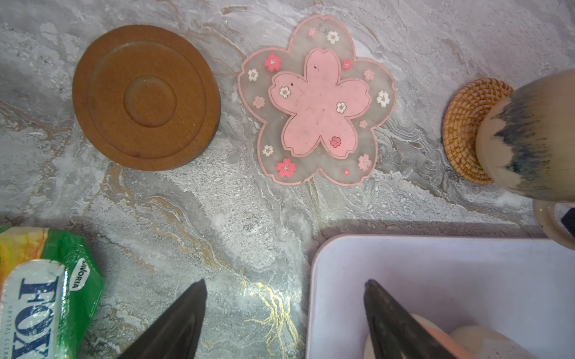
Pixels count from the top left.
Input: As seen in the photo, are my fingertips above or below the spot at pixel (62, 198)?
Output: Below
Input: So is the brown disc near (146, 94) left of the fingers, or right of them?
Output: Left
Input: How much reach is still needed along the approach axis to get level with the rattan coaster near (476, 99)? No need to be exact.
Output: 16 cm
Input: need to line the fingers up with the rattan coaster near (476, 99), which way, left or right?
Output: Right
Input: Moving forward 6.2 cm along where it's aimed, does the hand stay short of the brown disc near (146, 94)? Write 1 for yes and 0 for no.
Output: 1
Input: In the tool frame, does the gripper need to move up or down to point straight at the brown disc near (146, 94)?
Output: Up
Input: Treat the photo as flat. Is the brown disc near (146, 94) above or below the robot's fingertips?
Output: Above
